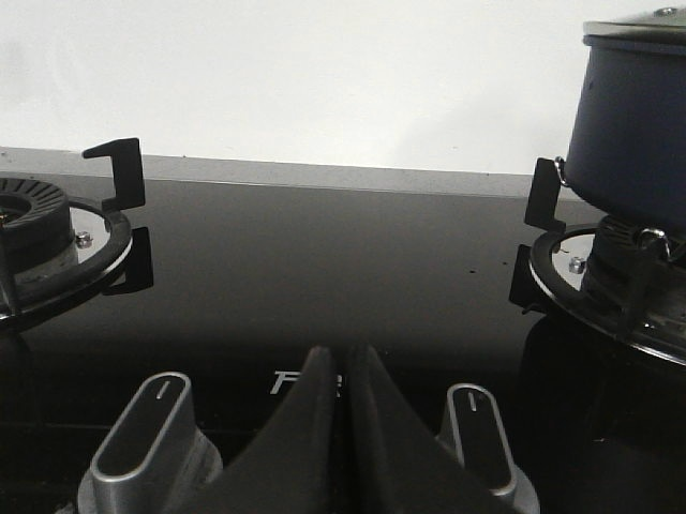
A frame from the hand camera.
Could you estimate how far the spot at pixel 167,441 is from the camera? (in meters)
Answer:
About 0.148 meters.
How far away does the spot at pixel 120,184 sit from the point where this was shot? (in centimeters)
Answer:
About 38.6 centimeters.
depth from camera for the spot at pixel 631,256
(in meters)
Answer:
About 0.277 meters.
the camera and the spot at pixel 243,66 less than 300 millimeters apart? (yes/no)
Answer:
No.
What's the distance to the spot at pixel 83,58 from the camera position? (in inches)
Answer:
About 20.6 inches.
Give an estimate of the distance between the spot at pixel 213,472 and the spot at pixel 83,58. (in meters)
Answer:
About 0.487 meters.
